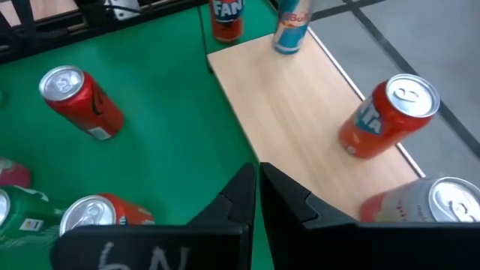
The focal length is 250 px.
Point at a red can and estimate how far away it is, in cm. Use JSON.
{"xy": [73, 96], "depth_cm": 30.3}
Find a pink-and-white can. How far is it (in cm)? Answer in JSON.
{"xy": [440, 199], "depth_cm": 21.0}
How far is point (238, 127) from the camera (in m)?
0.421
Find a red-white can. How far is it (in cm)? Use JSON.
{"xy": [100, 209], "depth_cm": 24.9}
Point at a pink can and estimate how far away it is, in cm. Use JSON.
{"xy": [13, 172], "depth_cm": 34.3}
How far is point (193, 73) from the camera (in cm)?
46.9
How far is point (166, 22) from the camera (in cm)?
52.5
